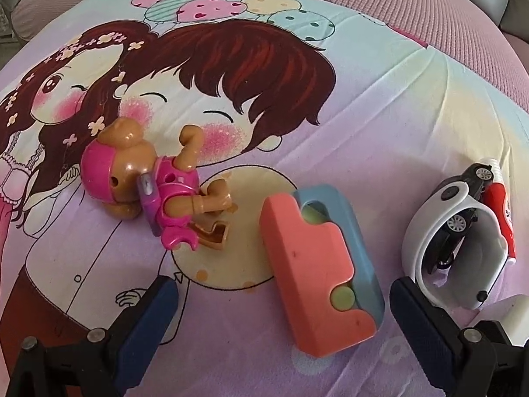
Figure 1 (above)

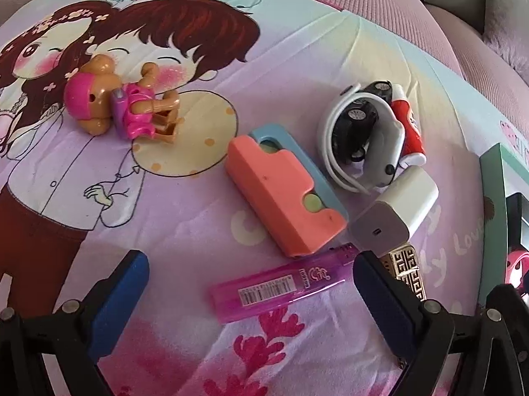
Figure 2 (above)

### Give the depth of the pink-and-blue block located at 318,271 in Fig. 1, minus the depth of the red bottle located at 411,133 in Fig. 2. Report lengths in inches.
-1.9 inches

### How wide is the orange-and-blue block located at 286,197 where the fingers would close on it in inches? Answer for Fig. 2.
1.6 inches

